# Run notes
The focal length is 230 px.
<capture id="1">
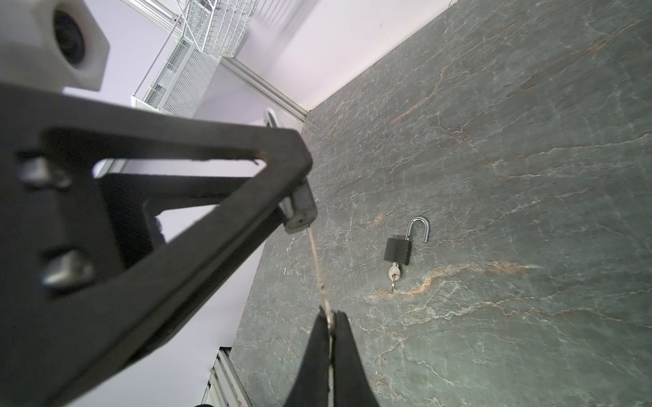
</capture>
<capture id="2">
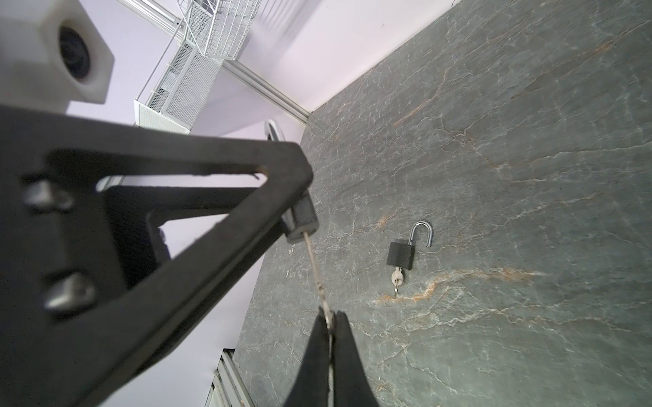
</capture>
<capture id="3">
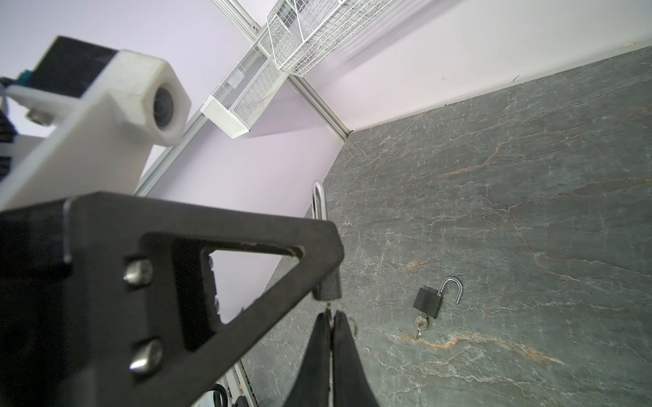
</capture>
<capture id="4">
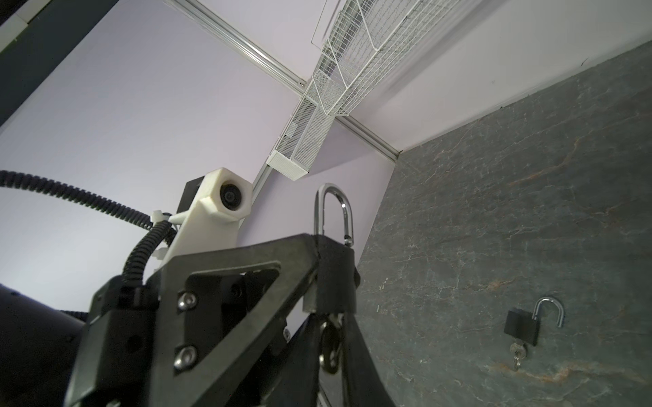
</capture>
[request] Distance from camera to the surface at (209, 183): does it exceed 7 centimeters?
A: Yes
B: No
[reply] A
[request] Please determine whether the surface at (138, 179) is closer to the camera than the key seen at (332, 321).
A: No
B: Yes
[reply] A
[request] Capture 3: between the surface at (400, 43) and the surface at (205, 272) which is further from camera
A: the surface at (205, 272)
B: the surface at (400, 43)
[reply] B
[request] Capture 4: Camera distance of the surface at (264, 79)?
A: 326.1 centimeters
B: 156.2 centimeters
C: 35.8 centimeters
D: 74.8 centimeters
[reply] D
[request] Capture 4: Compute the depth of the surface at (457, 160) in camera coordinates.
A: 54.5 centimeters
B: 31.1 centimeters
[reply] A
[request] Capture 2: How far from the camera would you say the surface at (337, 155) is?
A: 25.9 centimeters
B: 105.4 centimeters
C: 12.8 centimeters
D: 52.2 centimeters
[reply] D
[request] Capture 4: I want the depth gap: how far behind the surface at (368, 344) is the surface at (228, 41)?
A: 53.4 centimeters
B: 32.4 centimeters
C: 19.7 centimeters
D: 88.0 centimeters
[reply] C
